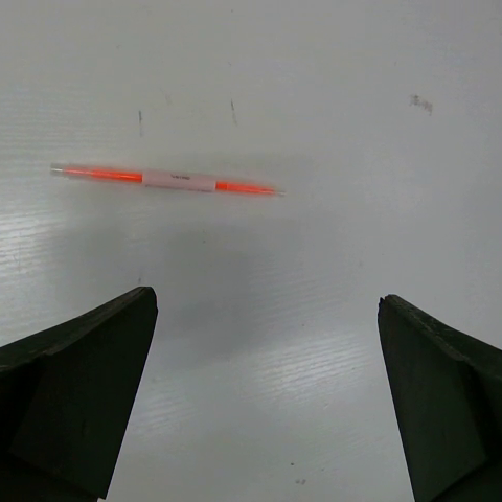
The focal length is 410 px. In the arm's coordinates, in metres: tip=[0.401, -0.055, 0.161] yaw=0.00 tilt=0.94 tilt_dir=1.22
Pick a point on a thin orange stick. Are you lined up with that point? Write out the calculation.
Thin orange stick: pixel (178, 179)
Going straight down, the gripper lands at: (183, 273)
Error right in the picture ≈ -0.006 m
Error up in the picture ≈ 0.063 m
Picture right, in the arm's axes = (cos(yaw), sin(yaw)) = (cos(0.00), sin(0.00)) = (1.000, 0.000)
Picture up, in the arm's axes = (-sin(yaw), cos(yaw)) = (0.000, 1.000)
Move = error right × picture right + error up × picture up = -0.006 × (1.000, 0.000) + 0.063 × (0.000, 1.000) = (-0.006, 0.063) m
Goal = tip + move = (0.401, -0.055) + (-0.006, 0.063) = (0.395, 0.008) m
Length of the move = √((-0.006)² + 0.063²) = 0.063 m
Lined up (within 0.02 m)? 0.063 ≥ 0.02, so no
